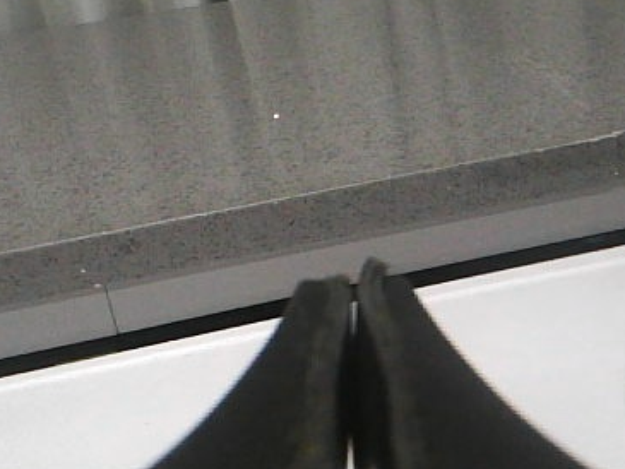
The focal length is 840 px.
Depth-wise, of the spot at x=569, y=189 and the spot at x=288, y=362, the nearer is the spot at x=288, y=362.
Comparing the spot at x=168, y=411 with the spot at x=103, y=139, the nearer to the camera is the spot at x=168, y=411.
The nearer to the camera, of the spot at x=521, y=223 and the spot at x=278, y=86, is the spot at x=521, y=223.
The image puts the spot at x=423, y=392 at a depth of 86 millimeters.
The Euclidean distance from the spot at x=521, y=223 to the spot at x=569, y=189 measures 43 millimeters.
